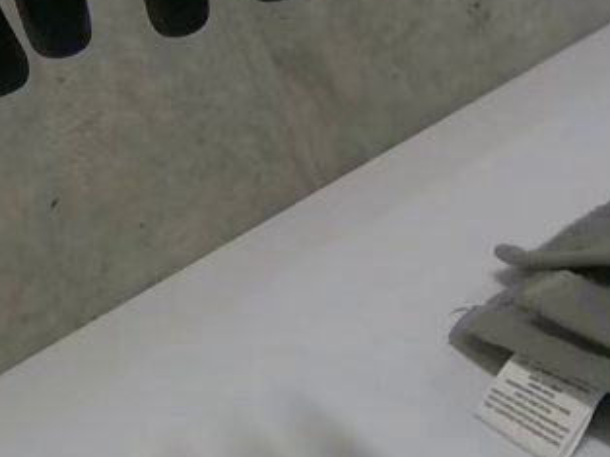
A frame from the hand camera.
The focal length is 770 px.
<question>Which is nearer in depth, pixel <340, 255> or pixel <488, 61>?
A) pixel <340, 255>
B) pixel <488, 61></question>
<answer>A</answer>
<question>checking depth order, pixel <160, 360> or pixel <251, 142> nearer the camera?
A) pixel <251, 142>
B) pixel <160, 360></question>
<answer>B</answer>
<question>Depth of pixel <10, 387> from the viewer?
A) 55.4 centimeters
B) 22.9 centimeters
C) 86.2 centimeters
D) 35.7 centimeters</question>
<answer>A</answer>
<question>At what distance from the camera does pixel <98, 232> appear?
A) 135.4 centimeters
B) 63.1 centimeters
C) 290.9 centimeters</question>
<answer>B</answer>
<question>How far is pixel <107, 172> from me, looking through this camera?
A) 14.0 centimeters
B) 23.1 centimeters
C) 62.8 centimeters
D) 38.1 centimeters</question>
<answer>C</answer>
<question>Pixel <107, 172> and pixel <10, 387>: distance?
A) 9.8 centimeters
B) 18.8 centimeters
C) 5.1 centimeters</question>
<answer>B</answer>
